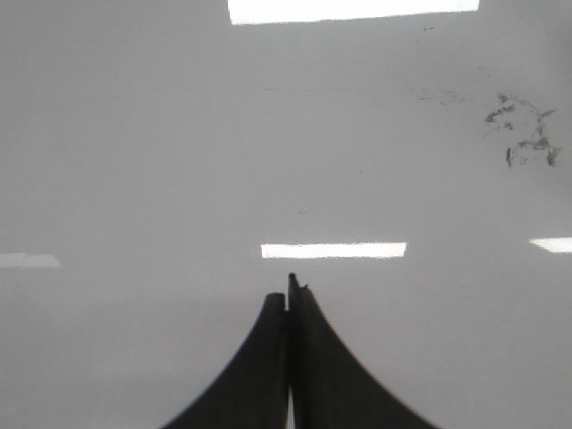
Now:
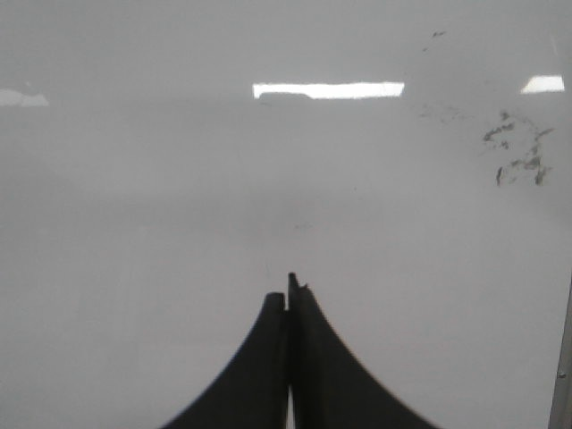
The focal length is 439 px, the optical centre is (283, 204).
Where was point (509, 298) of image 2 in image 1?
[546, 295]
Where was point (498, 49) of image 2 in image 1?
[486, 41]
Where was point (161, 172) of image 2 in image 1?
[160, 153]
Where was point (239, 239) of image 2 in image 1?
[236, 224]
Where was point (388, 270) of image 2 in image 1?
[401, 260]
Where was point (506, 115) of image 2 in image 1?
[504, 98]
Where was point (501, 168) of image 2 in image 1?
[509, 149]
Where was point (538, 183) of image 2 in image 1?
[551, 164]
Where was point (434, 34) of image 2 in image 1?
[425, 29]
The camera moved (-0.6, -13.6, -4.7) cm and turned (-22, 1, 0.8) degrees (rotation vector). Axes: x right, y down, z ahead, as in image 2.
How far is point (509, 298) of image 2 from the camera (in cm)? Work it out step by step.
In image 1: (546, 295)
Lens distortion: small
Corrected for the turn = (546, 295) rotated by (22, -1, -0.8) degrees = (535, 121)
Shift in y = 121 - 298 = -177 px
Pixels from centre = 121 - 204 = -83 px
Depth = (focal length * move down - pixels from centre * move ahead) / shift = (439 * (-13.6) - (-83) * (-4.7)) / (-177) = (-5970.4 - 390.1) / (-177) = -6360.5 / (-177) = 35.9 cm
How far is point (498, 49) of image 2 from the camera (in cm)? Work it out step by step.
In image 1: (486, 41)
Lens distortion: small
Corrected for the turn = (486, 41) rotated by (22, -1, -0.8) degrees = (525, -197)
Shift in y = -197 - 49 = -246 px
Pixels from centre = -197 - 204 = -401 px
Depth = (focal length * move down - pixels from centre * move ahead) / shift = (439 * (-13.6) - (-401) * (-4.7)) / (-246) = (-5970.4 - 1884.7) / (-246) = -7855.1 / (-246) = 31.9 cm
